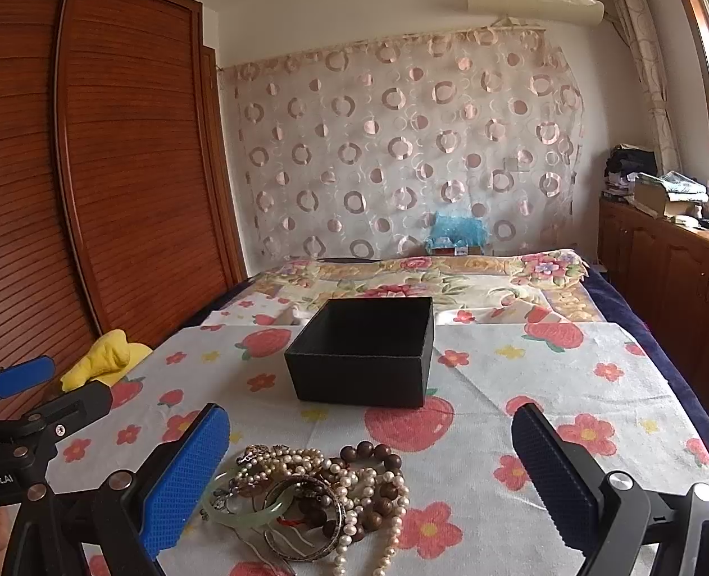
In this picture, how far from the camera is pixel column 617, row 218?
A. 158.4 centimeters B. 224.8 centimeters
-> A.
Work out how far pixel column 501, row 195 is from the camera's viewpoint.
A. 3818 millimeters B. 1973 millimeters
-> B.
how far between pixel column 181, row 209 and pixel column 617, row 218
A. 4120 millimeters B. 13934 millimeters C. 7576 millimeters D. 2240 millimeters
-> D.
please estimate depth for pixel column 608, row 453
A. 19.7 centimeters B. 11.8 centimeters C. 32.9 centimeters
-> A.
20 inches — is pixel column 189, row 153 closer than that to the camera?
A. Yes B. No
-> B.
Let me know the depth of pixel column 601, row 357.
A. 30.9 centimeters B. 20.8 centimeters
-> A.
